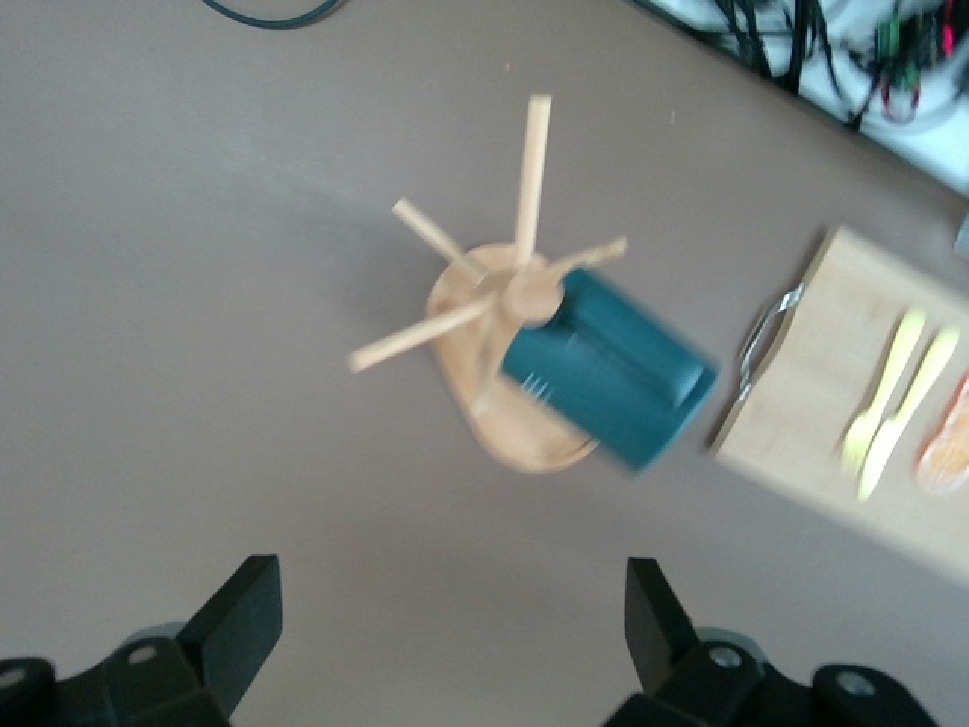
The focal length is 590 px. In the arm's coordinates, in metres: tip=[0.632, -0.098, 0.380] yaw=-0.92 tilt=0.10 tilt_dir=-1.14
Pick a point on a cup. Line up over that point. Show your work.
Cup: pixel (606, 388)
Where the gripper would land: (438, 392)
Gap right in the image ≈ 0.083 m
Gap up in the image ≈ 0.037 m
Image right, in the arm's axes = (cos(yaw), sin(yaw)) = (cos(-0.92), sin(-0.92)) = (0.606, -0.796)
Image up, in the arm's axes = (-sin(yaw), cos(yaw)) = (0.796, 0.606)
Move = gap right × image right + gap up × image up = 0.083 × (0.606, -0.796) + 0.037 × (0.796, 0.606) = (0.080, -0.044) m
New position = tip + move = (0.632, -0.098) + (0.080, -0.044) = (0.712, -0.142) m
Length of the move = √(0.080² + (-0.044)²) = 0.091 m
Lined up before the move (within 0.02 m)? 0.091 ≥ 0.02, so no
